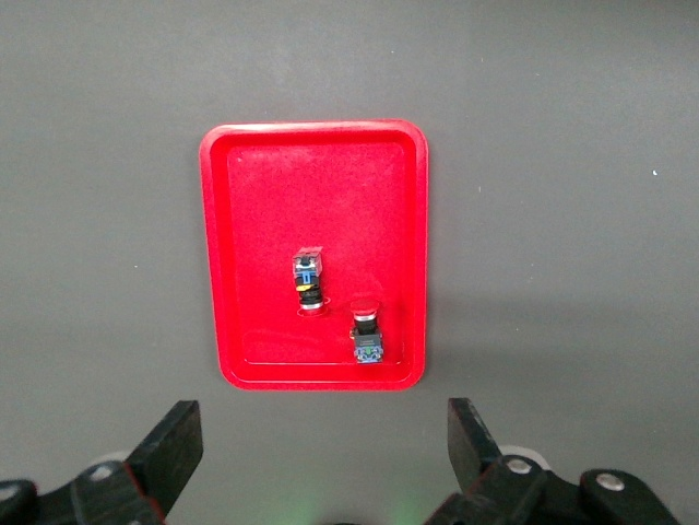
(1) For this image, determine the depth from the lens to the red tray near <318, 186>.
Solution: 51.9 centimetres
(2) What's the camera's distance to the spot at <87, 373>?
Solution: 58.7 centimetres
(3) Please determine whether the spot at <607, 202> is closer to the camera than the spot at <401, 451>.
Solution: yes
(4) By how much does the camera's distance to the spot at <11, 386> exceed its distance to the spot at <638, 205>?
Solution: 8.7 centimetres
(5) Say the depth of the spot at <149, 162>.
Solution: 52.1 centimetres
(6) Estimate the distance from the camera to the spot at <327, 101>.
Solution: 49.8 centimetres
